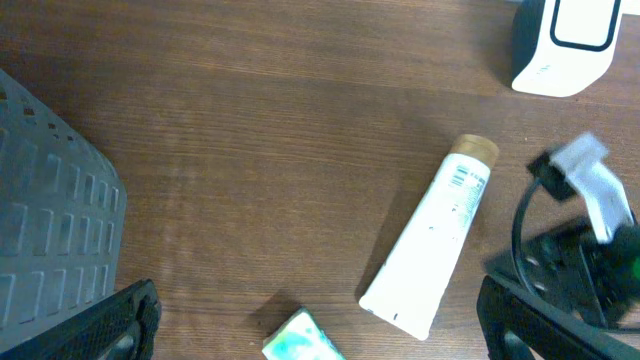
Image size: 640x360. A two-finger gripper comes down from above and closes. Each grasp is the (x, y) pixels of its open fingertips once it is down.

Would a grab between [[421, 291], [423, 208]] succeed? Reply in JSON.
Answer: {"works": false, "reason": "too_narrow"}

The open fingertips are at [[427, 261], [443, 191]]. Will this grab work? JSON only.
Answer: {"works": false, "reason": "too_narrow"}

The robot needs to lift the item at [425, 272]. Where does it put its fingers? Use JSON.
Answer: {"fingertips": [[404, 208], [466, 241]]}

